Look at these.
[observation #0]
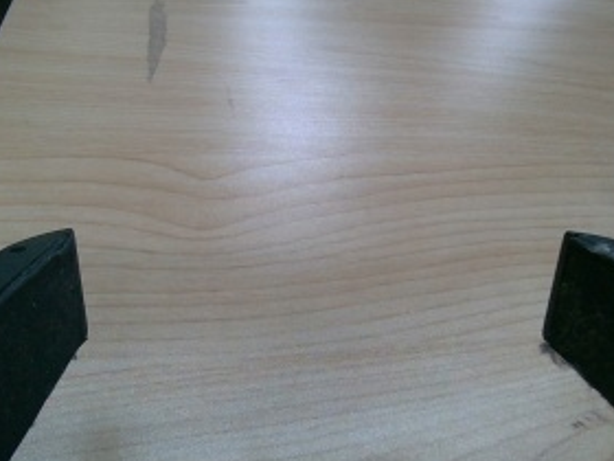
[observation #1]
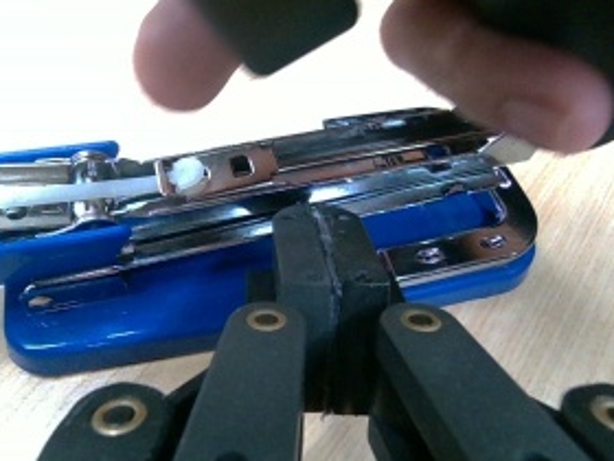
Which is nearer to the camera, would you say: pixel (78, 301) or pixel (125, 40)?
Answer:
Pixel (78, 301)
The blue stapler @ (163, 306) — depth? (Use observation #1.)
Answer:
Approx. 104 mm
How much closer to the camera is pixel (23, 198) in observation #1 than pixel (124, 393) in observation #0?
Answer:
24 mm
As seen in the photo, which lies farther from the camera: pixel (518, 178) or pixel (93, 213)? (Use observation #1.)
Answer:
Pixel (518, 178)
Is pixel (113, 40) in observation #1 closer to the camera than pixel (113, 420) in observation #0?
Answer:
No
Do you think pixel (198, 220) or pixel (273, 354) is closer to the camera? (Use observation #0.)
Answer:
Pixel (273, 354)
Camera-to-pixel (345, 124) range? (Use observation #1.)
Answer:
Approx. 120 mm
